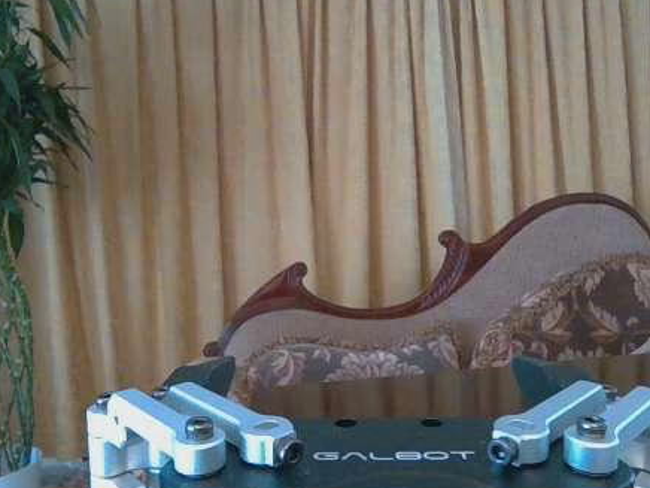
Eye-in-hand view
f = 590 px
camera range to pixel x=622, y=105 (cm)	270
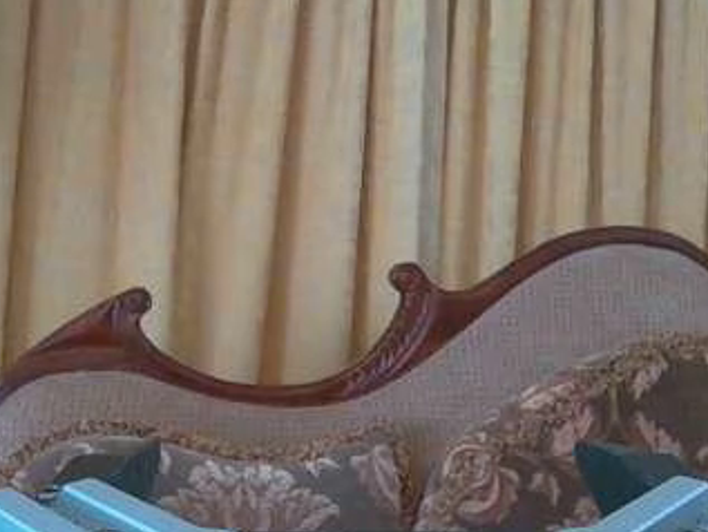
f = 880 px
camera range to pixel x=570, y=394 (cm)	166
